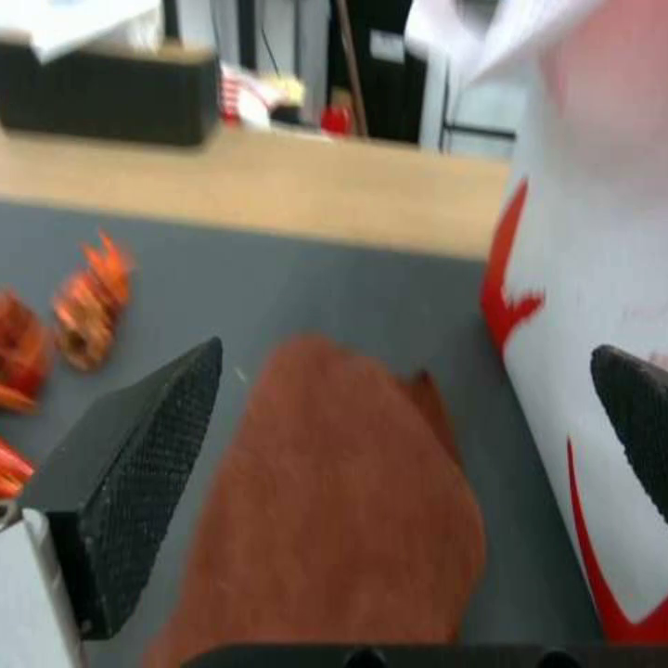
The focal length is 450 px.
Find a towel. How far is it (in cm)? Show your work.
Position in the image: (338, 502)
Endpoints: (209, 491), (469, 593)
Span in the image = sqrt((469 - 209)**2 + (593 - 491)**2) = 279 px
Actual span ~ 11.5 cm
Distance from the camera = focal length * actual span / span in the image = 450 * 11.5 / 279 = 18.5 cm
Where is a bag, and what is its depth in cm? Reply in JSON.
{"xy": [654, 242], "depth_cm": 14.5}
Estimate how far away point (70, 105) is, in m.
0.514
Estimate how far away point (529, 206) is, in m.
0.235
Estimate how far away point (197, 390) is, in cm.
10.5
